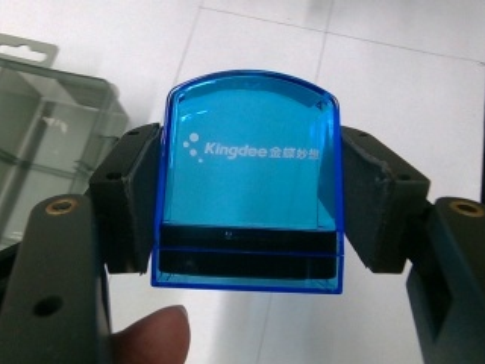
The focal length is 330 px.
Q: In this image, is the translucent blue block narrower than 10 centimeters? (Y/N)
A: Y
Q: depth of the translucent blue block
Give it in cm.
A: approx. 8.4 centimeters
